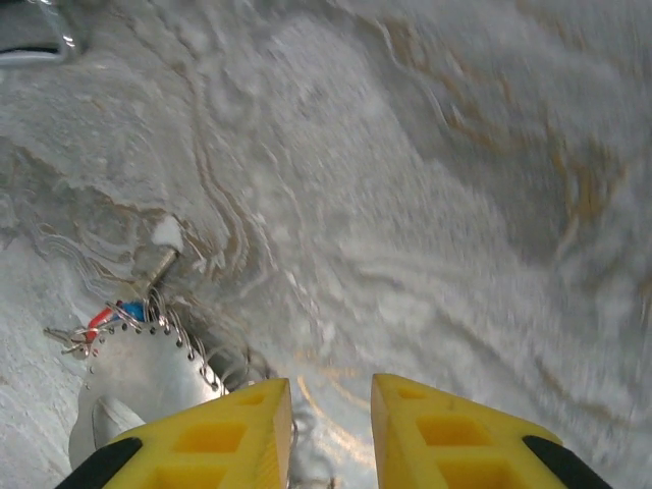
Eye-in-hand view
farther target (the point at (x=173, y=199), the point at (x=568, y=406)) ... the point at (x=173, y=199)
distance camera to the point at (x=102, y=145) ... 23.5 centimetres
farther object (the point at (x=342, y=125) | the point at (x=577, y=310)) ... the point at (x=342, y=125)
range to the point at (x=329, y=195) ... 18.7 centimetres
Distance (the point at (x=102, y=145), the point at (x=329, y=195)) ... 14.7 centimetres
